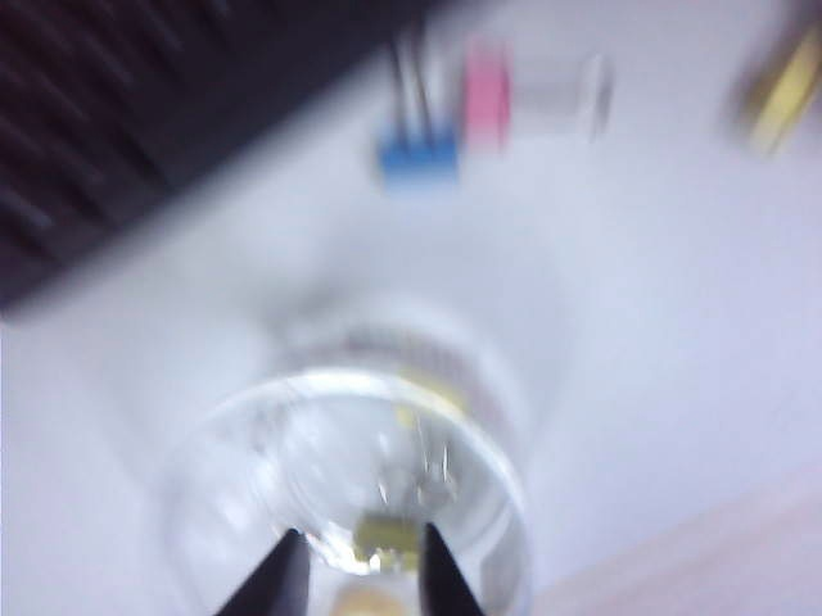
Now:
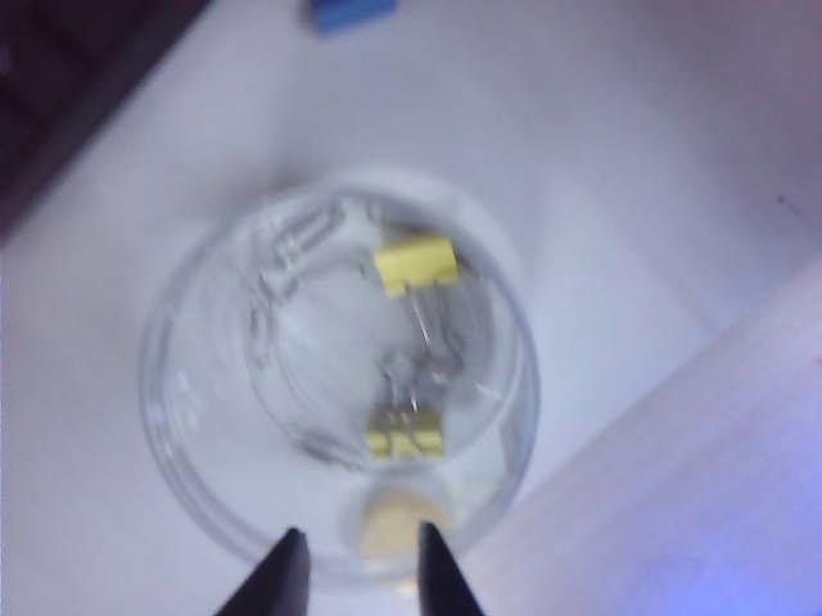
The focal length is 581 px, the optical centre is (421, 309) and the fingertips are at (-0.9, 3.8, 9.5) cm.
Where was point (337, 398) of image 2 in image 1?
[329, 497]
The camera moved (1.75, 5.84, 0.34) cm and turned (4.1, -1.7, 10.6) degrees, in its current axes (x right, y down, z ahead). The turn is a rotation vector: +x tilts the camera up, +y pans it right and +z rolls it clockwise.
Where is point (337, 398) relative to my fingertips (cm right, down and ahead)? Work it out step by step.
Match in image 1: (329, 497)
Lens distortion: small
Without the rotation = (329, 497) rotated by (-4.1, 1.7, -10.6) degrees = (385, 556)
Disparity in y = 556 − 398 = 158 px
Pixels from centre = 556 − 309 = 247 px
Depth = (focal length × move down − pixels from centre × move ahead) ÷ disparity = (581 × 5.84 − 247 × 0.34) ÷ 158 = (3393.04 − 83.98) ÷ 158 = 3309.06 ÷ 158 = 20.9 cm
Right of the camera = (x − centre x) × depth ÷ focal length = (337 − 421) × 20.9 ÷ 581 = -3.0 cm
Down from the camera = (y − centre y) × depth ÷ focal length = (398 − 309) × 20.9 ÷ 581 = 3.2 cm
From the fingertips = (right, down, depth) − fingertips = (-3.0, 3.2, 20.9) − (-0.9, 3.8, 9.5) = (-2.1, -0.6, 11.4) cm
Would the fingertips close on that exact spot? no
